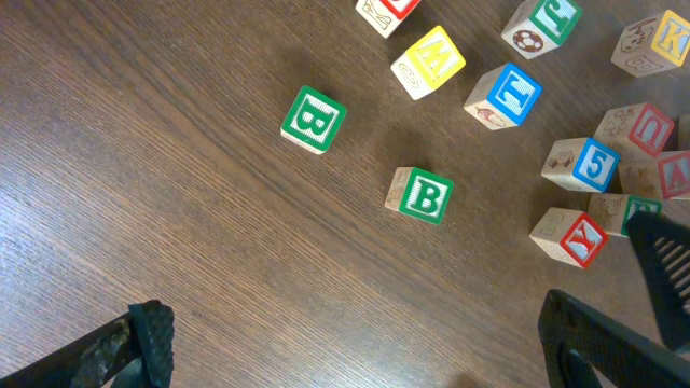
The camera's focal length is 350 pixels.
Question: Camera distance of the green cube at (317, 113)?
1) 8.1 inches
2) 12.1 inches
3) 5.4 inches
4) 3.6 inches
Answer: 1)

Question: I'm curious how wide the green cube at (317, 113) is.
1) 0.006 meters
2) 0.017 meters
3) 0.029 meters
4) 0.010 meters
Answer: 3)

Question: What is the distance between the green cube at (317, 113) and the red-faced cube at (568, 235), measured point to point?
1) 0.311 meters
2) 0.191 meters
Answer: 2)

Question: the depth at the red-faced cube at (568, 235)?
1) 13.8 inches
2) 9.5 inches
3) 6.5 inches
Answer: 2)

